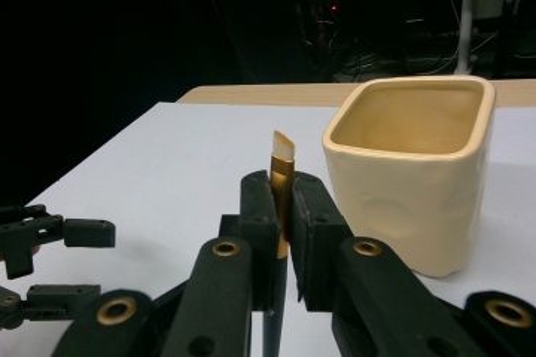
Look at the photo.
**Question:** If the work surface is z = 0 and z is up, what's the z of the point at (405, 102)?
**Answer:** 9.5 cm

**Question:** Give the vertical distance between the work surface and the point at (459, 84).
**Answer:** 10.7 cm

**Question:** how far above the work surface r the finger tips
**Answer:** 15.0 cm

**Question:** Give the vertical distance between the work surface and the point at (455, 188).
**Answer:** 9.1 cm

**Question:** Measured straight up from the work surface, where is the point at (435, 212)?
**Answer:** 7.4 cm

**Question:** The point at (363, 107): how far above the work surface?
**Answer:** 9.7 cm

